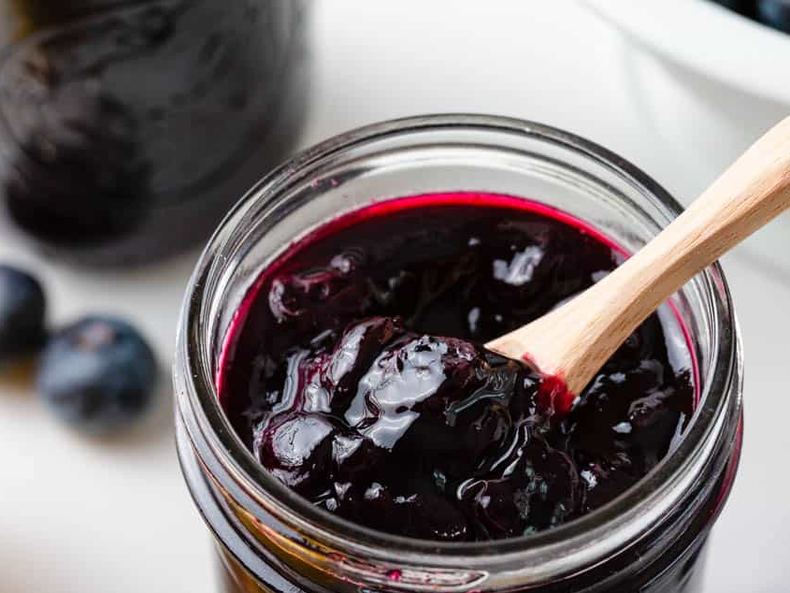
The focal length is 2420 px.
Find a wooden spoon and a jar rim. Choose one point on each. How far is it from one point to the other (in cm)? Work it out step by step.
Wooden spoon: pixel (721, 220), depth ≈ 28.8 cm
Jar rim: pixel (398, 545), depth ≈ 27.5 cm
Offset in the image plane ≈ 5.4 cm
Depth offset = 28.8 − 27.5 = 1.3 cm
Distance = √(offset in the image plane² + depth offset²) = √(5.4² + 1.3²) = 5.6 cm
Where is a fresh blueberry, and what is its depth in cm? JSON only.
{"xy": [97, 374], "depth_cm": 38.8}
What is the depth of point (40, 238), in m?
0.414
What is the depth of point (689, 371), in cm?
31.0
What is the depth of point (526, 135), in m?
0.315
